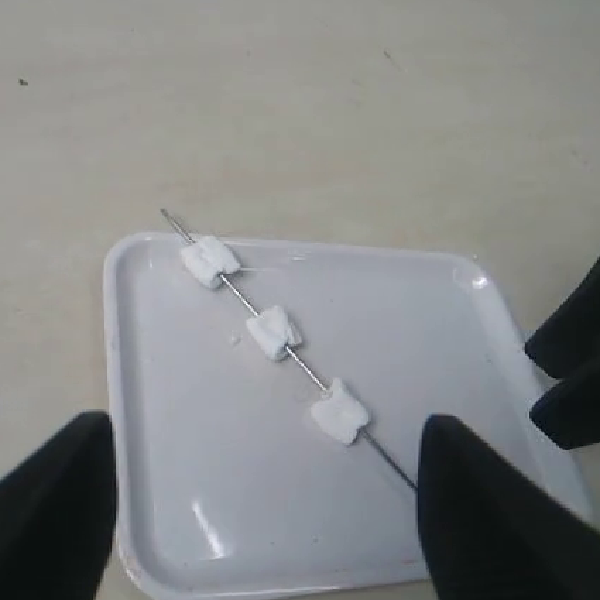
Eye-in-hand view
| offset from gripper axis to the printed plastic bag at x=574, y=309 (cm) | Not in frame. |
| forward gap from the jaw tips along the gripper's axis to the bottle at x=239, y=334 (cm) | No bottle in this image. |
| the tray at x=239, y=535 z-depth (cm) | 31.9 |
